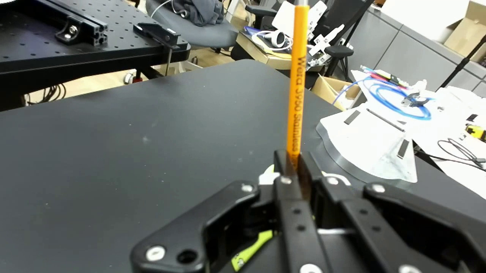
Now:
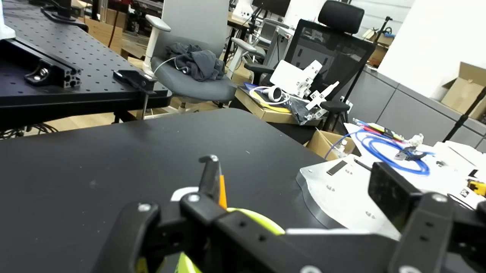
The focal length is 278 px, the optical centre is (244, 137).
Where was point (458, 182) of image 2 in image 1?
[458, 127]
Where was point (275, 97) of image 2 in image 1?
[278, 42]
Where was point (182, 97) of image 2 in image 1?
hidden
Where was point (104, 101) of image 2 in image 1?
[132, 57]
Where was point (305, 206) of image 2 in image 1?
[326, 153]
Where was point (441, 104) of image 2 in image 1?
[443, 46]
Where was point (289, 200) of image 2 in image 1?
[312, 149]
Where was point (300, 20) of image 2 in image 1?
out of view
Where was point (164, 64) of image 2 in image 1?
[161, 7]
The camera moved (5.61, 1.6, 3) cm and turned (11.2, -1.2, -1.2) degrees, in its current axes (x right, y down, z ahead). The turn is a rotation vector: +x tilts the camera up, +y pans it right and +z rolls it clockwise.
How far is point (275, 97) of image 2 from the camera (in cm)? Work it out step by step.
Match in image 1: (278, 42)
Lens distortion: small
Without the rotation = (278, 42) rotated by (-11.2, 1.2, 1.2) degrees = (284, 100)
Shift in x = 284 − 275 = 9 px, too small to triangulate
Estimated depth ≈ 162.4 cm
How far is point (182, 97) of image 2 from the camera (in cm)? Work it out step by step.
Match in image 1: hidden, so can't triangulate
Estimated depth ≈ 157.6 cm
